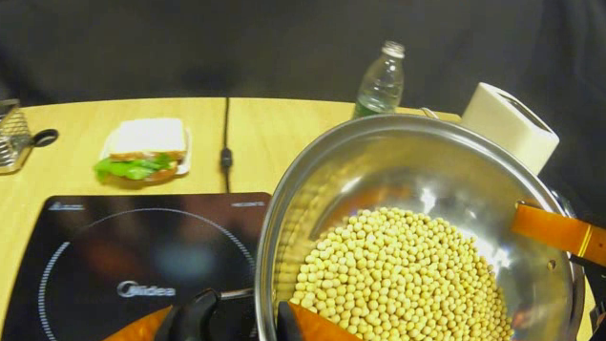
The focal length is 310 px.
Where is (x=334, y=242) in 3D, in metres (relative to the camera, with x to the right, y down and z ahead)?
(0.026, 0.062, 0.231)

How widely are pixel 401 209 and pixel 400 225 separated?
19mm

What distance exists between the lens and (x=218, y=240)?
0.279m

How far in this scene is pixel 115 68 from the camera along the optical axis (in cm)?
51.0

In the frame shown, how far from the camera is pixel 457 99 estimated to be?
0.687m

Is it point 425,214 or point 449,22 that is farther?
point 449,22

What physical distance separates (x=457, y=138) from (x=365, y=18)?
1.303 feet

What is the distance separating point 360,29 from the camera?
21.09 inches

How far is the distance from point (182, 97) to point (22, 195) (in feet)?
1.307

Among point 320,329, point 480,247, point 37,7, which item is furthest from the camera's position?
point 37,7

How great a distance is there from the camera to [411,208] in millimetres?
273

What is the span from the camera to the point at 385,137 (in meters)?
0.243

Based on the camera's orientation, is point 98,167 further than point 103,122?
No

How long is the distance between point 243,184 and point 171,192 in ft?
0.318

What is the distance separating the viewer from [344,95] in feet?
2.126

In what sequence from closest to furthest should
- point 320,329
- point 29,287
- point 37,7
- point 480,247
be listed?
1. point 320,329
2. point 29,287
3. point 480,247
4. point 37,7

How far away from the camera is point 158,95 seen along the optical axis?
58.3 cm

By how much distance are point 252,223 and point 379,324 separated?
17.4 cm

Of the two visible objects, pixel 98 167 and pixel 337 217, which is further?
pixel 98 167

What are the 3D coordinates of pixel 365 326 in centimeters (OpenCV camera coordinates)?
(5.0, 11.8, 18.3)

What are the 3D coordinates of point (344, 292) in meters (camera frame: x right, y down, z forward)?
(0.033, 0.095, 0.198)

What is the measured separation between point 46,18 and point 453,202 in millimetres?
751

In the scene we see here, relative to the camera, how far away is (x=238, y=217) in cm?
31.1
